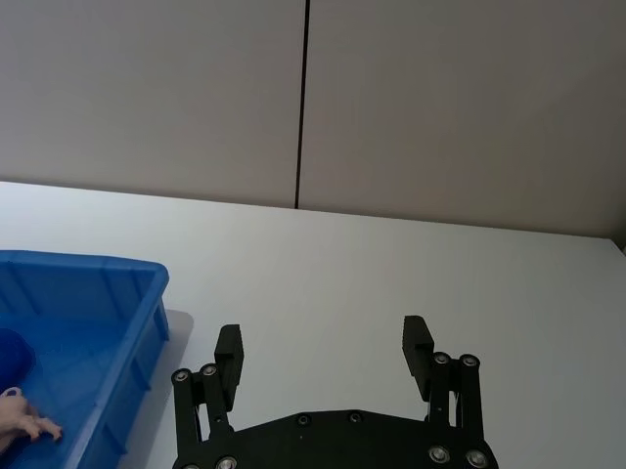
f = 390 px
From the doll located at (21,427), how far is pixel (484,311)?
[A] 83.7 cm
[B] 40.0 cm
[B] 40.0 cm
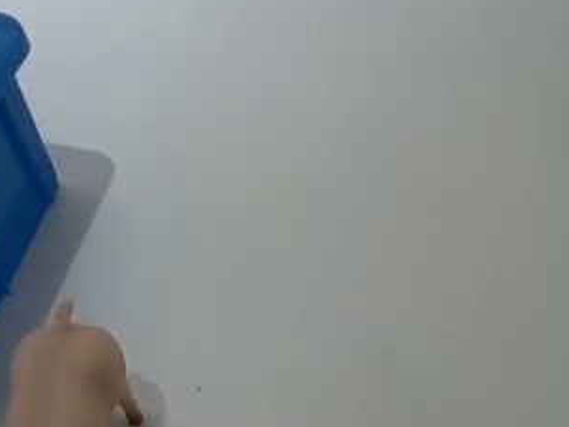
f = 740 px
From pixel (115,15), how far is pixel (196,380)?
[A] 22.6 cm
[B] 82.6 cm
[C] 43.3 cm
[D] 157.8 cm
[A] 22.6 cm
